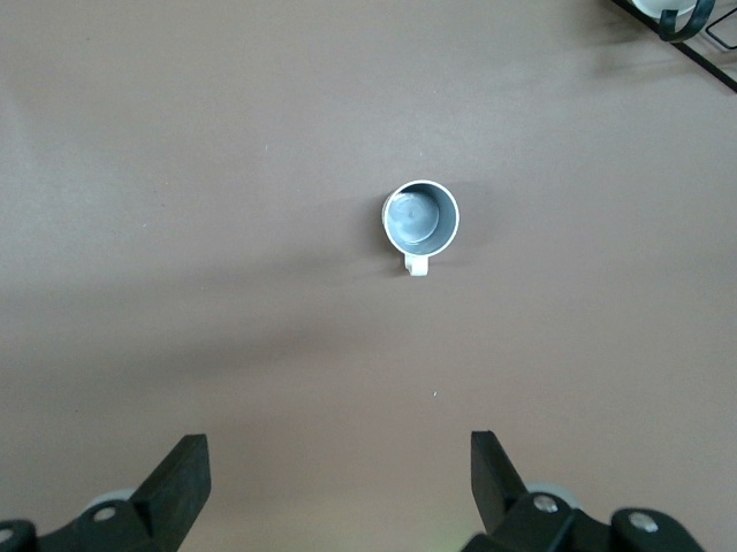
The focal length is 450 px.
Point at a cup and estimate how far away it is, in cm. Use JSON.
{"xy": [420, 217], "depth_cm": 58.0}
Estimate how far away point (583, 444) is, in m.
0.65
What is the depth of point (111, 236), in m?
0.58
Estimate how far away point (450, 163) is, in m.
0.57
